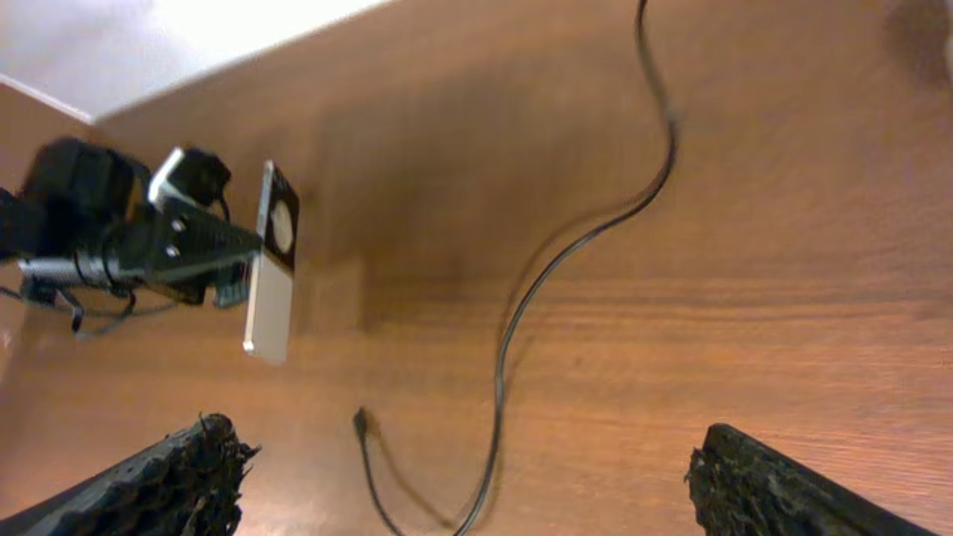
Horizontal alignment with the phone near column 273, row 265 requires moving which way, left or right? left
Along the gripper's forward direction, how far do the fingertips have left to the phone near column 273, row 265, in inches? Roughly is fine. Leave out the unit. 12
